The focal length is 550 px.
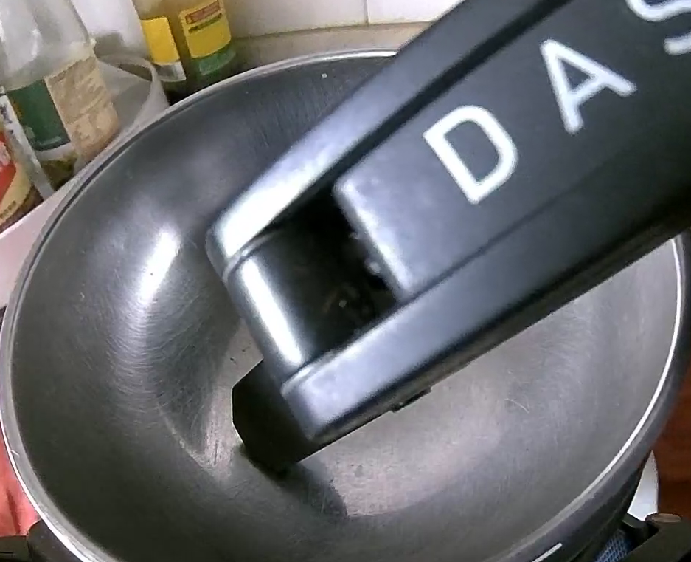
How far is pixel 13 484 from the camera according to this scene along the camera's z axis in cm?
20.8

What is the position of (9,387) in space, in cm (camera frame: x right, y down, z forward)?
(-6.9, 1.9, 9.5)

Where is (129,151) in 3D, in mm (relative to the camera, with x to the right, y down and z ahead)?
(-58, -36, 137)

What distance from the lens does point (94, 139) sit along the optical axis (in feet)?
1.040

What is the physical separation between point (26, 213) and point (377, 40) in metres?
0.308

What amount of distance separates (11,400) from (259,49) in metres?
0.428

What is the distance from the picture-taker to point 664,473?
6.32 inches

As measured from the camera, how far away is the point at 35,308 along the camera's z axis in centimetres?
11.3

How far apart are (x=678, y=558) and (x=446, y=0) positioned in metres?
0.447

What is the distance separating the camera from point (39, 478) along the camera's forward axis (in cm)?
8.1

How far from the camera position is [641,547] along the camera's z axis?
73 millimetres

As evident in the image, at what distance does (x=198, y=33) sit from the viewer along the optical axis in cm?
39.2

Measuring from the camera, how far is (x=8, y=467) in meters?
0.214

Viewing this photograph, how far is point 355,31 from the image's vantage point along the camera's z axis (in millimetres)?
436

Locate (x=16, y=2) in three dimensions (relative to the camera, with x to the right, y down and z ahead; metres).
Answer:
(-0.187, -0.165, 0.242)
